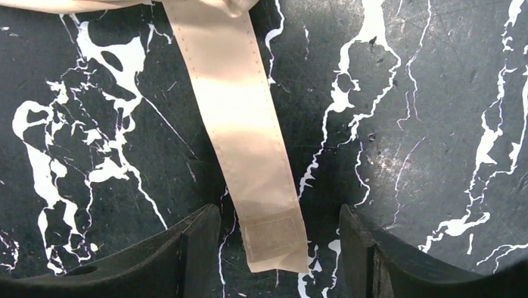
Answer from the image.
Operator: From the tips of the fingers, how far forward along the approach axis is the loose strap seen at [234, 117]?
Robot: 2.4 centimetres forward.
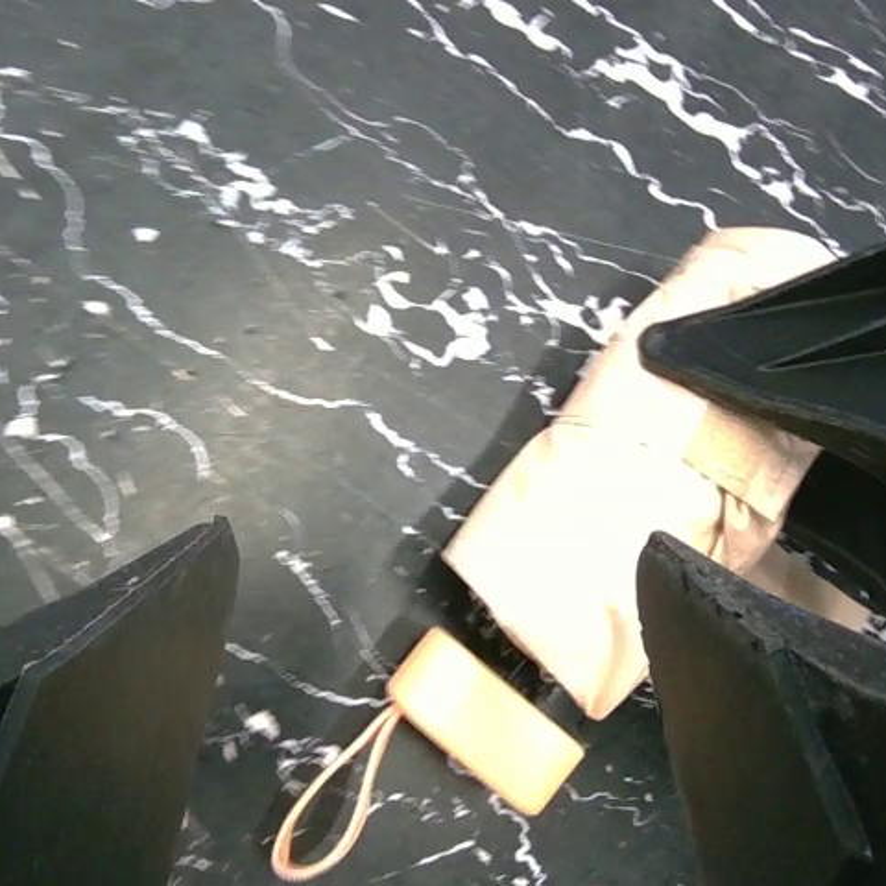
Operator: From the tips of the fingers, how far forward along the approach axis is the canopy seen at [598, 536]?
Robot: 3.4 centimetres forward.
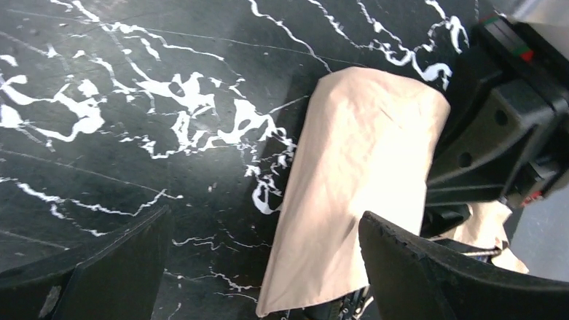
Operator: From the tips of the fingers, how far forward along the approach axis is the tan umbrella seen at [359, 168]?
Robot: 2.2 centimetres forward.
